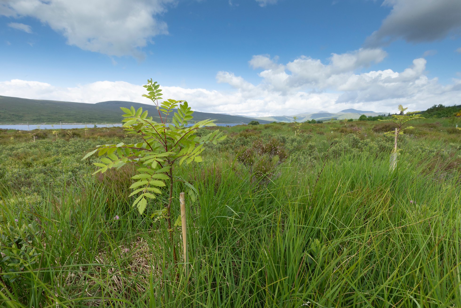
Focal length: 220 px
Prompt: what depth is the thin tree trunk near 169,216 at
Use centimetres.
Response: 111 cm

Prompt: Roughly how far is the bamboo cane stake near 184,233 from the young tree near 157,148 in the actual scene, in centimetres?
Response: 43 cm

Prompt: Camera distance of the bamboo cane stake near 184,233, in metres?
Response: 1.06 m

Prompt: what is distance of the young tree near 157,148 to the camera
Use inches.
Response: 42 in

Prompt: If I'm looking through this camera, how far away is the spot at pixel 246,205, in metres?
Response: 1.25 m

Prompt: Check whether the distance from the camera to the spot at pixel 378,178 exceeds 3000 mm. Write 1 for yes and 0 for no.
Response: 0

